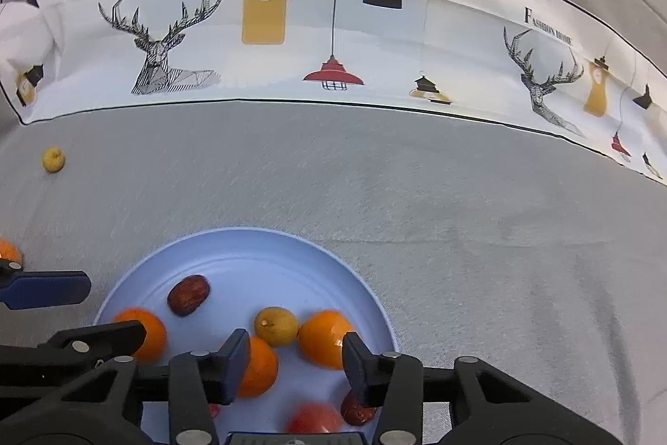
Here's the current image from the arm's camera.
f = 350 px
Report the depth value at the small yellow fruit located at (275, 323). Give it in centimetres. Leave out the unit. 21.4
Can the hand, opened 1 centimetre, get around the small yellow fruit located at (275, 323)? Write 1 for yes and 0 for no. 0
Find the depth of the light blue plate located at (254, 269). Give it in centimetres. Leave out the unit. 25.6
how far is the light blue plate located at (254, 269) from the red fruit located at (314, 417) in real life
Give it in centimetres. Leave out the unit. 11.7
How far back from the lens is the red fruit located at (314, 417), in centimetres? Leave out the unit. 18.5
